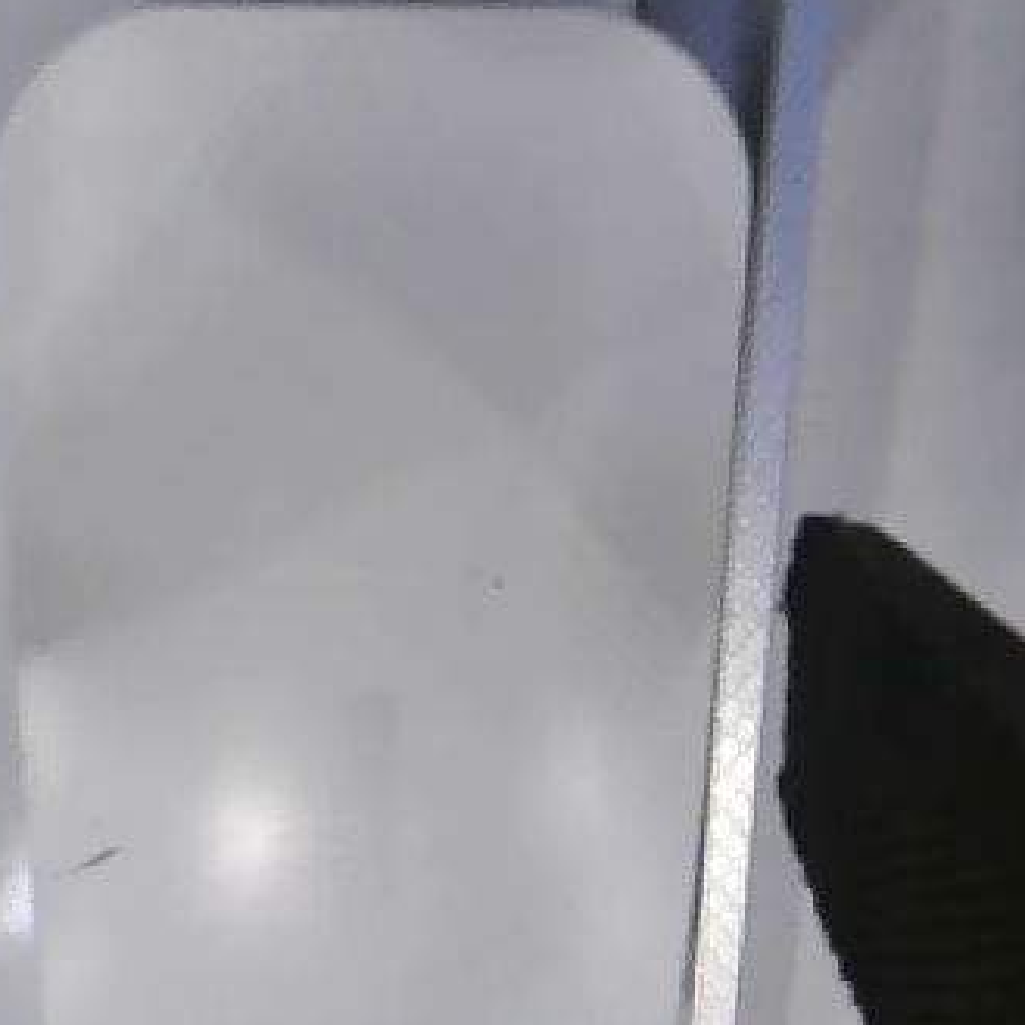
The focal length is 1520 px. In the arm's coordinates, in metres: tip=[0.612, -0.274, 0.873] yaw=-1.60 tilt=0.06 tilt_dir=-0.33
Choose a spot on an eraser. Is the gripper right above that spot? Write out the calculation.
Eraser: pixel (359, 331)
Spot straight below the gripper: (346, 553)
Error right in the image: about 0.001 m
Error up in the image: about 0.021 m
Image right, in the arm's axes = (cos(yaw), sin(yaw)) = (cos(-1.60), sin(-1.60)) = (-0.029, -1.000)
Image up, in the arm's axes = (-sin(yaw), cos(yaw)) = (1.000, -0.029)
Move = error right * image right + error up * image up = 0.001 * (-0.029, -1.000) + 0.021 * (1.000, -0.029) = (0.021, -0.002) m
Target = tip + move = (0.612, -0.274) + (0.021, -0.002) = (0.633, -0.276) m
Length of the move = sqrt(0.021^2 + (-0.002)^2) = 0.021 m
Lined up (within 0.02 m)? 0.021 >= 0.02, so no
